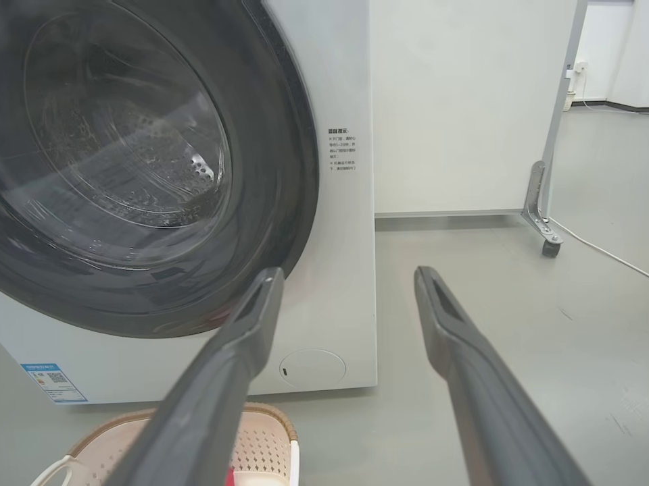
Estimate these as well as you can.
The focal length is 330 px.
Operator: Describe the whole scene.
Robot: A white front-loading washing machine with a dark round door stands on a grey floor, with a basket in front of it. To its right is a white panel on a metal stand with a wheel at its foot, and a thin cable runs along the floor. Two grey gripper fingers reach in from the bottom of the view.
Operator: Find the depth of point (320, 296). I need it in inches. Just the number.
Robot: 18.7
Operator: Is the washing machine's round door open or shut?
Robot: Shut
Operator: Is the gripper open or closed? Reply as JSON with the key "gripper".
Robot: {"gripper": "open"}
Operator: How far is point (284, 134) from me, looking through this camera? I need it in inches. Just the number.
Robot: 13.8
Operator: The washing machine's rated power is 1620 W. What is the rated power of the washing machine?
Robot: 1620 W
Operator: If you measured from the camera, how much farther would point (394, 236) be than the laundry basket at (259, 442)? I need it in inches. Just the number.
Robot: 26.2
